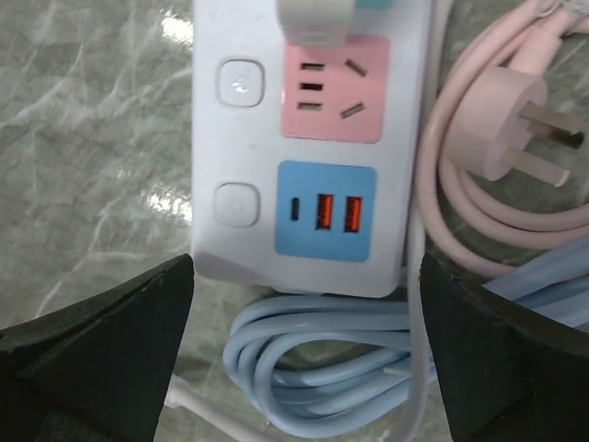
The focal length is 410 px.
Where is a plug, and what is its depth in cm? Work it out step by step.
Pixel: (503, 111)
Edge pixels: (497, 180), (539, 77)
Size in the image = sqrt((539 - 497)**2 + (180 - 77)**2) = 111 px
Real size ~ 3.6 cm
Depth = focal length * real size / size in the image = 410 * 3.6 / 111 = 13.3 cm
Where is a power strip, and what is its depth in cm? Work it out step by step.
Pixel: (304, 132)
Edge pixels: (194, 127), (417, 131)
Size in the image = sqrt((417 - 194)**2 + (131 - 127)**2) = 223 px
Real size ~ 7.7 cm
Depth = focal length * real size / size in the image = 410 * 7.7 / 223 = 14.2 cm
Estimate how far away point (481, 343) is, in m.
0.091
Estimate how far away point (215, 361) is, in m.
0.199
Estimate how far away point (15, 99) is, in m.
0.182
